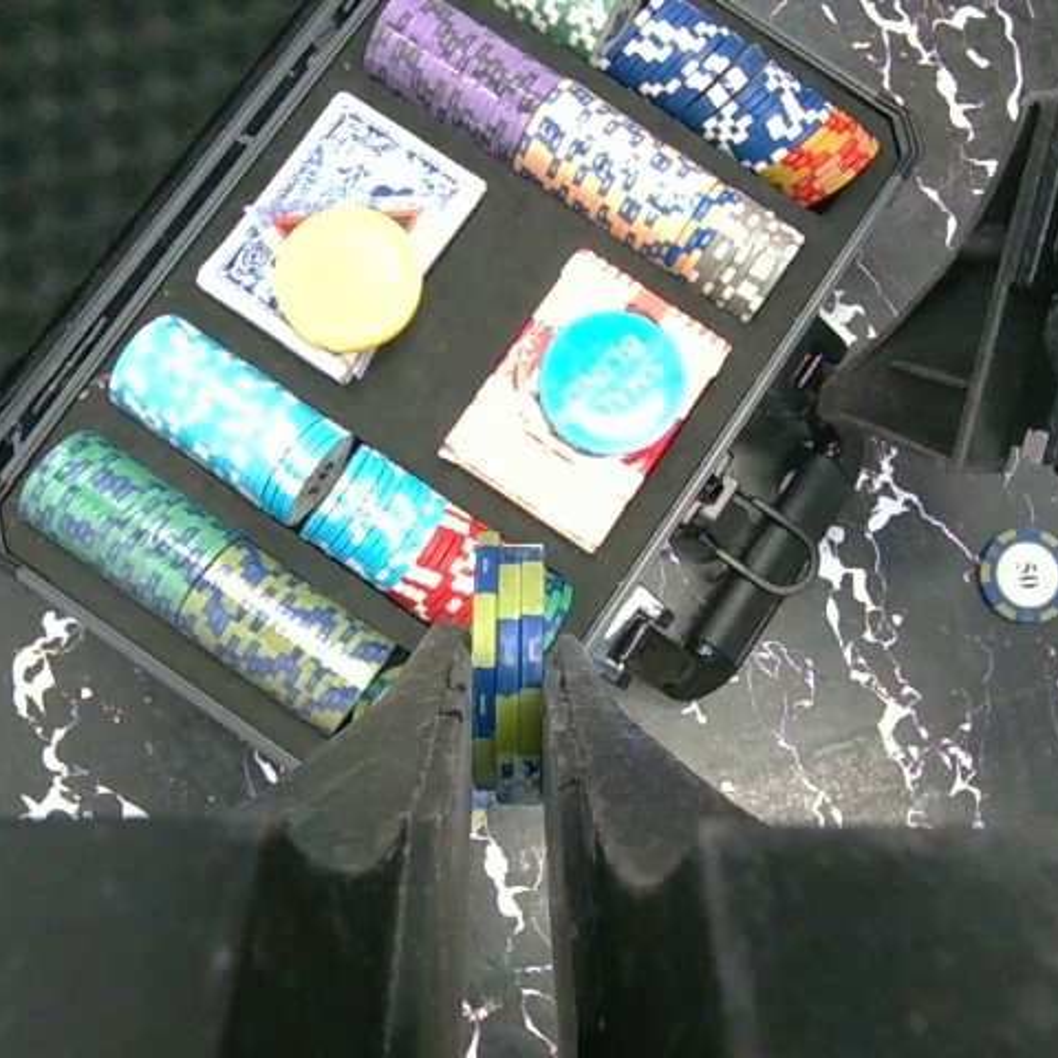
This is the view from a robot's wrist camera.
1. Looking at the yellow button at (349, 276), how wide is it, in centimetres?
4.9 centimeters.
2. Before I do anything, I need to know how wide the blue button at (613, 384) is. Measure in centimetres.
4.9 centimeters.
3. Estimate the camera's range to the yellow button at (349, 276). Measure in centimetres.
32.9 centimeters.
